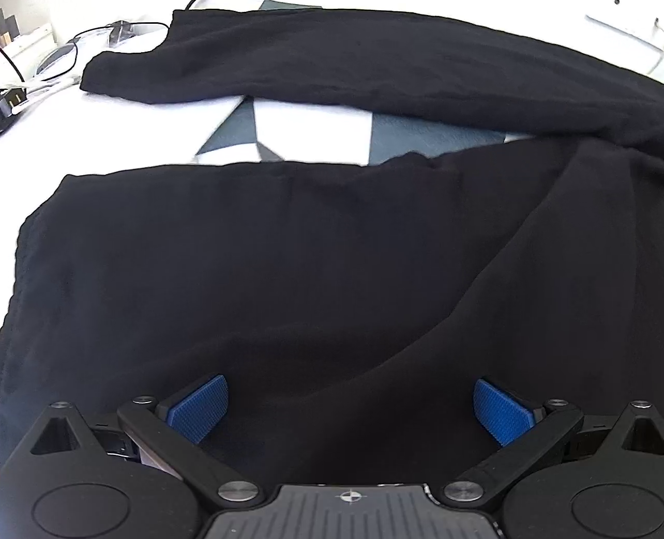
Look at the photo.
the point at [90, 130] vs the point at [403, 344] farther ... The point at [90, 130]
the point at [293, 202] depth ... 21 centimetres
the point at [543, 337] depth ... 15 centimetres
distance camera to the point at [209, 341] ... 16 centimetres
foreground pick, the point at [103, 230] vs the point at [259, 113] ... The point at [103, 230]
